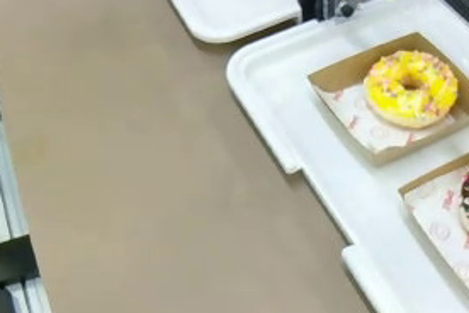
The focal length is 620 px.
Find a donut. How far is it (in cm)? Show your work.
Pixel: (412, 87)
Edge pixels: (366, 90), (457, 90)
Apparent size = 457 - 366 = 91 px
Real size ~ 9.3 cm
Depth = focal length * real size / apparent size = 620 * 9.3 / 91 = 63.4 cm
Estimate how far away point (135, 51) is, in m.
0.724
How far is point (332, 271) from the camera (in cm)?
54.1
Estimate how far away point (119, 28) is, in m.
0.753
